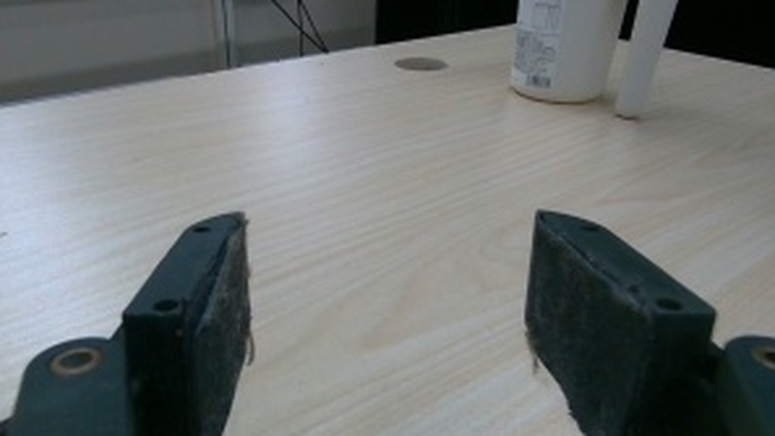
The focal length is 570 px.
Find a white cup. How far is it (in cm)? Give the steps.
Location: (572, 22)
Opposite edges: (517, 22), (664, 42)
Span in the image = √((664 - 517)² + (42 - 22)²) = 148 px
True span ≈ 9.8 cm
Depth = focal length × true span / span in the image = 570 × 9.8 / 148 = 37.7 cm
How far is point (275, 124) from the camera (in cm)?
37.6
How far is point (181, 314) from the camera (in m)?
0.070
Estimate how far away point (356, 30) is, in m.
1.878
